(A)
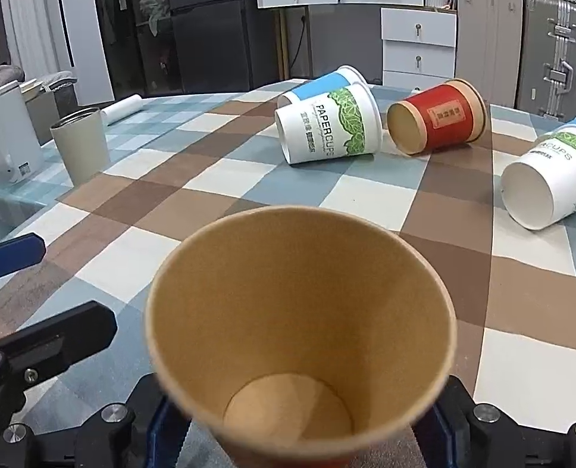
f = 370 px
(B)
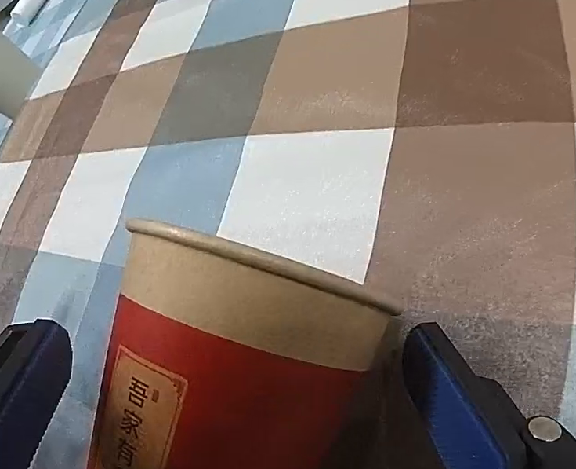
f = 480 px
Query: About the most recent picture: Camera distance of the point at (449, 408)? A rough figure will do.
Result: 91 mm
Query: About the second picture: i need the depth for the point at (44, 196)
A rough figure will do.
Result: 275 mm
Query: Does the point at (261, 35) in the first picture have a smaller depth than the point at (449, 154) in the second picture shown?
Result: nope
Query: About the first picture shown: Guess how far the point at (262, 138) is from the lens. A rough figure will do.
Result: 404 mm
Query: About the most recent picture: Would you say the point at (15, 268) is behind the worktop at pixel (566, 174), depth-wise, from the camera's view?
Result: yep
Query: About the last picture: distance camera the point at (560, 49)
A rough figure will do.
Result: 144 mm
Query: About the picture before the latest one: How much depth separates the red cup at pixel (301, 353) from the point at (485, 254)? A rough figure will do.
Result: 75 mm
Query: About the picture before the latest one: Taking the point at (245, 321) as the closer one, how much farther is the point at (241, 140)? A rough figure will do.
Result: 279 mm
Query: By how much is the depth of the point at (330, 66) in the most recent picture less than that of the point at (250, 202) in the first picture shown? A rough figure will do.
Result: 95 mm
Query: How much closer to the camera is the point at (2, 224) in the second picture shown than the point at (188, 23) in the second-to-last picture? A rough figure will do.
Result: 1515 mm
